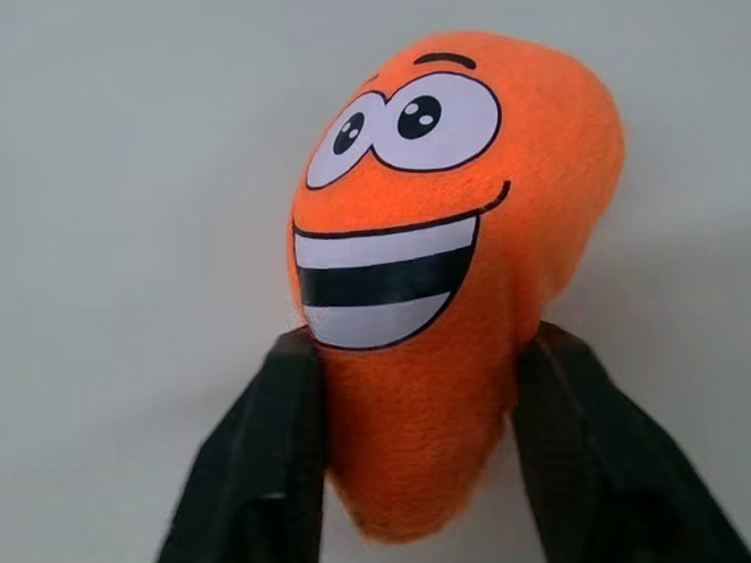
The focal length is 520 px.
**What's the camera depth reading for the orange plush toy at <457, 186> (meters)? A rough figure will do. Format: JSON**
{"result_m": 0.08}

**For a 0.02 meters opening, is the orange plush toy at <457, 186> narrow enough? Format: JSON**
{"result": false}

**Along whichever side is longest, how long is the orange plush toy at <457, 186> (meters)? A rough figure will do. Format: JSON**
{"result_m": 0.08}

